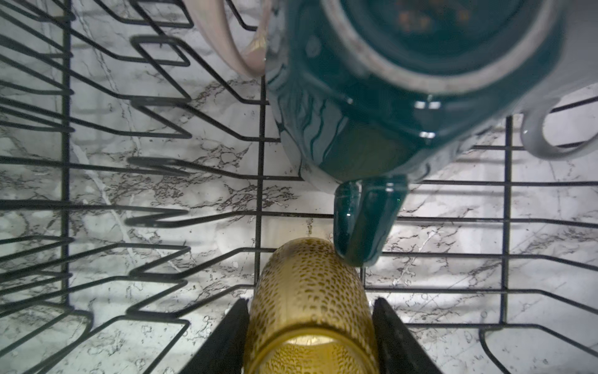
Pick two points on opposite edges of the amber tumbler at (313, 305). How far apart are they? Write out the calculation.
Actual span ≈ 4.9 cm
Edges: (250, 305), (368, 305)
Apparent span = 368 - 250 = 118 px
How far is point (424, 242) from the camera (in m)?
0.179
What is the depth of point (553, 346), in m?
0.181
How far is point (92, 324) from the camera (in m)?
0.179
